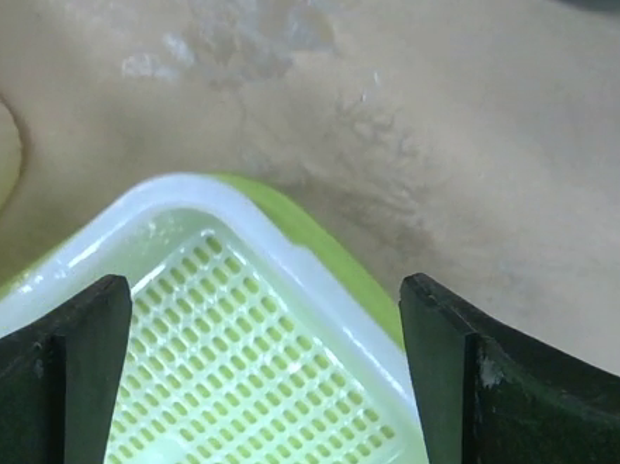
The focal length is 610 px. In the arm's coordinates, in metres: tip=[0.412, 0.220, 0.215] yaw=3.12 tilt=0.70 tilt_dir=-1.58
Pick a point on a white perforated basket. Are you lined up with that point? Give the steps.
White perforated basket: pixel (253, 369)
Going straight down, the gripper lands at: (270, 211)
Offset right in the picture ≈ -0.013 m
Offset up in the picture ≈ -0.115 m
Picture right, in the arm's axes = (cos(yaw), sin(yaw)) = (cos(3.12), sin(3.12)) = (-1.000, 0.022)
Picture up, in the arm's axes = (-sin(yaw), cos(yaw)) = (-0.022, -1.000)
Move = offset right × picture right + offset up × picture up = -0.013 × (-1.000, 0.022) + (-0.115) × (-0.022, -1.000) = (0.016, 0.115) m
Goal = tip + move = (0.412, 0.220) + (0.016, 0.115) = (0.428, 0.335) m
Distance to move = √(0.016² + 0.115²) = 0.116 m
Lined up (within 0.02 m)? 0.116 ≥ 0.02, so no
